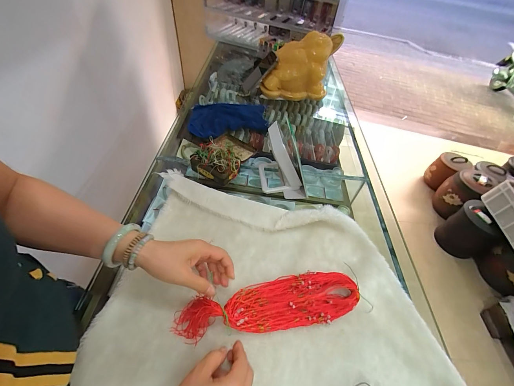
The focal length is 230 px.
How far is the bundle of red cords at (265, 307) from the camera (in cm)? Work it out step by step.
Endpoints: (173, 320), (358, 290)
Actual size ≈ 29.6 cm
Apparent size = √((358 - 173)² + (320 - 290)²) = 187 px
Distance = focal length · actual size / apparent size = 230 · 29.6 / 187 = 36.4 cm
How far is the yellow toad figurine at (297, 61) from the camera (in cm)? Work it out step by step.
Endpoints: (262, 93), (343, 35)
Actual size ≈ 35.0 cm
Apparent size = √((343 - 262)² + (93 - 35)²) = 100 px
Distance = focal length · actual size / apparent size = 230 · 35.0 / 100 = 80.5 cm
